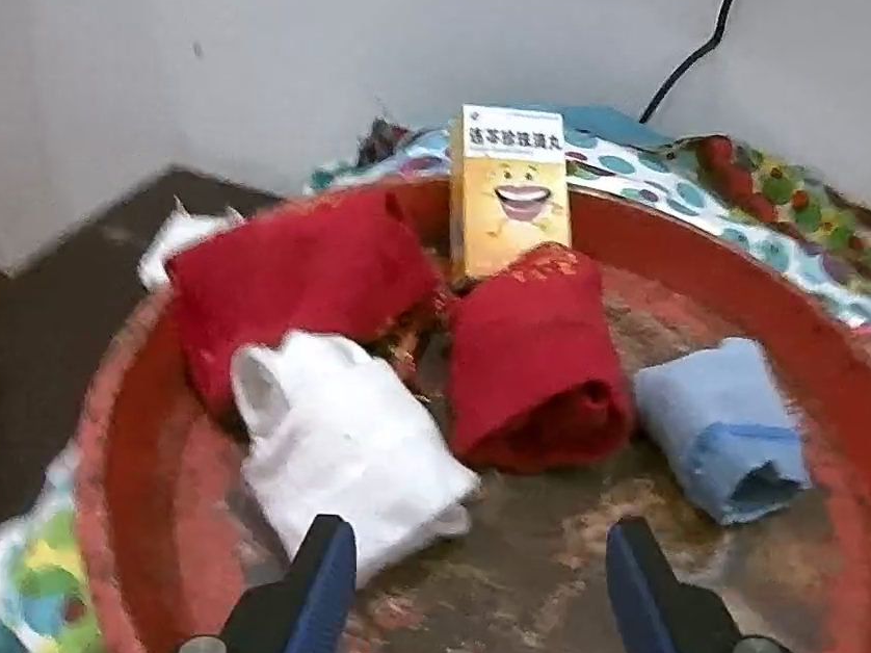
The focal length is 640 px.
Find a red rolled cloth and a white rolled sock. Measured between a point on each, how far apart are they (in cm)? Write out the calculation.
Red rolled cloth: pixel (543, 369), depth: about 20.9 cm
White rolled sock: pixel (350, 442), depth: about 17.0 cm
Offset in the image plane: about 5.9 cm
Depth offset = 20.9 - 17.0 = 3.9 cm
Total distance = sqrt(offset in the image plane^2 + depth offset^2) = sqrt(5.9^2 + 3.9^2) = 7.1 cm
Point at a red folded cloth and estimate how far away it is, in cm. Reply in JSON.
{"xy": [298, 281], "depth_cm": 22.5}
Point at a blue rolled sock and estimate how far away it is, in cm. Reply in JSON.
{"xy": [724, 426], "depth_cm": 20.7}
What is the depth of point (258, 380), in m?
0.187
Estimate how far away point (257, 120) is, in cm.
58.2
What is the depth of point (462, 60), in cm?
47.8
